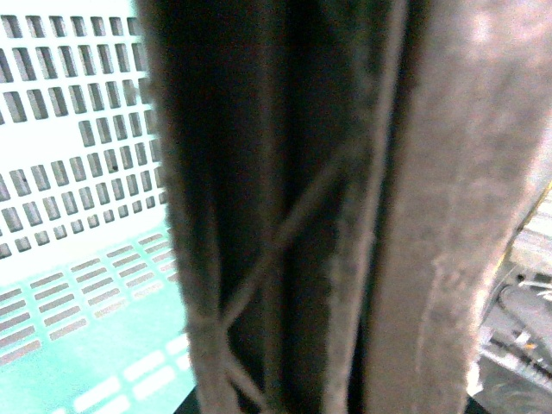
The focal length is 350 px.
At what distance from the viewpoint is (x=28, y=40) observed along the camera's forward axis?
0.685 feet

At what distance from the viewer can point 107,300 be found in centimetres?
25.2

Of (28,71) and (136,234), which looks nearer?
(28,71)

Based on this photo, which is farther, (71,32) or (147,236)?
(147,236)

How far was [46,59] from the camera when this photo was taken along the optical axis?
21.9 cm

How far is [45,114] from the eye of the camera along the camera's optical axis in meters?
0.23

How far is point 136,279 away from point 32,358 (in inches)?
3.22

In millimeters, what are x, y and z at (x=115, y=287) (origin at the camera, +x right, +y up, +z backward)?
(-123, -58, -261)

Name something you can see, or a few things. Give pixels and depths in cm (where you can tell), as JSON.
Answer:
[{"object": "slotted basket floor", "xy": [77, 130], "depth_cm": 24.7}, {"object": "handle", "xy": [432, 216]}]

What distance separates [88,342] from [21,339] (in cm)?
4.0

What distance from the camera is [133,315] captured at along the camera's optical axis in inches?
9.72

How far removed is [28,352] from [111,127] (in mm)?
164

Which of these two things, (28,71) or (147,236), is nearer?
(28,71)

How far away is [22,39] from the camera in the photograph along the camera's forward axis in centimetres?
20.8

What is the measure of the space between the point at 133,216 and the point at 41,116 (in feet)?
0.34

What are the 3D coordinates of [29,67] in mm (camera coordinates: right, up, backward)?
(-155, 91, -214)

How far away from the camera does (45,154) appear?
0.24 metres

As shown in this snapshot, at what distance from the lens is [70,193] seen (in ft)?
0.86
